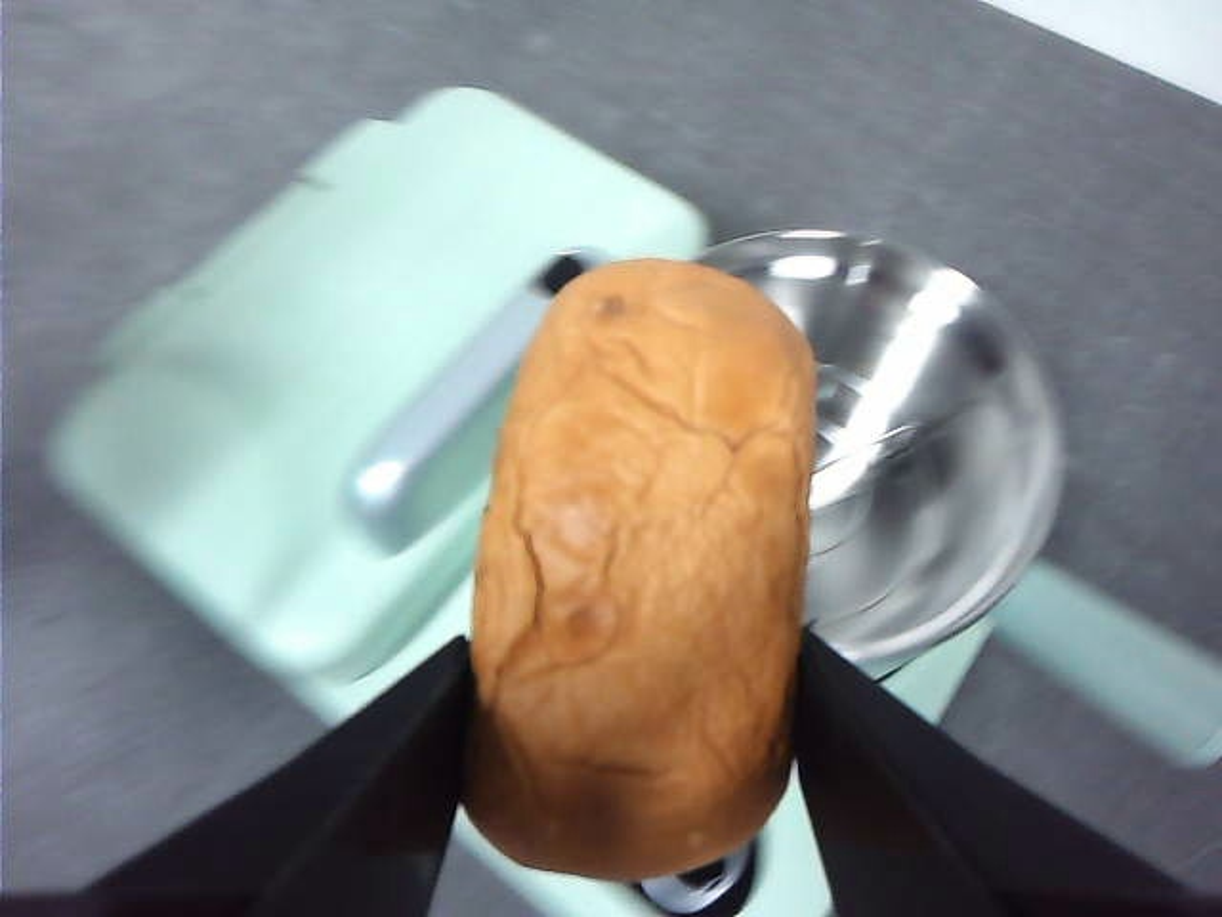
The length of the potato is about eight centimetres.
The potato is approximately four centimetres in width.
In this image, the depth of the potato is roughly ten centimetres.
